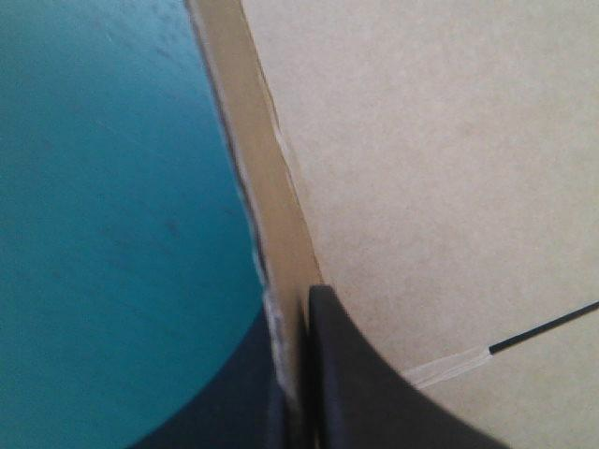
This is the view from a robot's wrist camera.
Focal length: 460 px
Of the spot at <274, 398> and the spot at <182, 270>, the one sitting further away is the spot at <182, 270>.
The camera sees the spot at <141, 195> at a depth of 252 mm.
The distance between the lens and the spot at <209, 354> is 267 mm.
Of the spot at <50, 417> and the spot at <114, 176>, the one in front from the camera's view is the spot at <114, 176>.
The distance between the lens and the spot at <179, 397> is 277 mm.
Measured in 3D, the distance from the spot at <209, 354> to the spot at <182, 270> is 52 mm.
